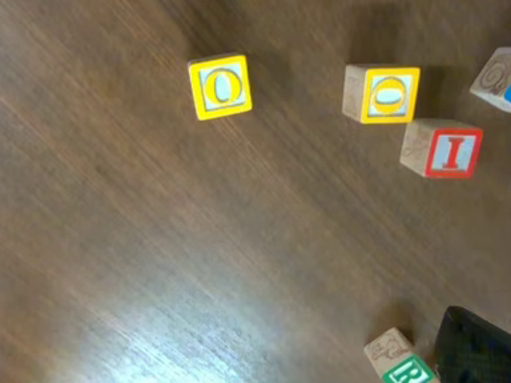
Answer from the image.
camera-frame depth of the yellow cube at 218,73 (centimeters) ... 23.0
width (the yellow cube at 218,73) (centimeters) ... 2.9
